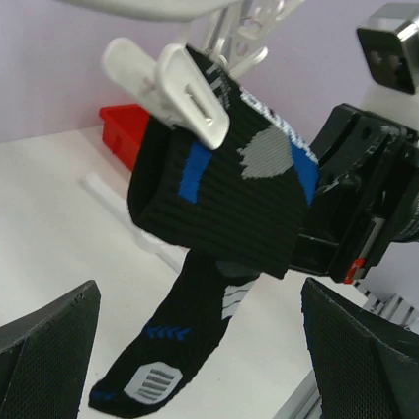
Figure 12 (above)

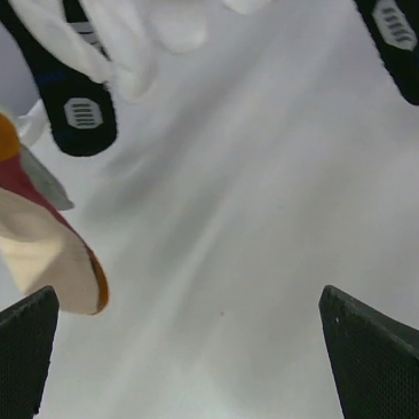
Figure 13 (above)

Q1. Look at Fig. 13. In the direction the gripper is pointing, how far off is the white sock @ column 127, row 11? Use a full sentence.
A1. Ignoring sideways offset, the white sock @ column 127, row 11 is ahead of the fingertips along the gripper's pointing direction by 105 mm.

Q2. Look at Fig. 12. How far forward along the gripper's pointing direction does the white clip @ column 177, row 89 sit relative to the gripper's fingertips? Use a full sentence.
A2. The white clip @ column 177, row 89 lies ahead of the gripper tips, along the gripper axis, by 53 mm.

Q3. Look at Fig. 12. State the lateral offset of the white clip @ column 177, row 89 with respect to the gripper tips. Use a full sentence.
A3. Measured sideways from the fingers, the position of the white clip @ column 177, row 89 is 7 mm to the left.

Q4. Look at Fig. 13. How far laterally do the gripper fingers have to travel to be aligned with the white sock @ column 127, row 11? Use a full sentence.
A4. To line the gripper up with the white sock @ column 127, row 11, it needs to move 24 mm to the left.

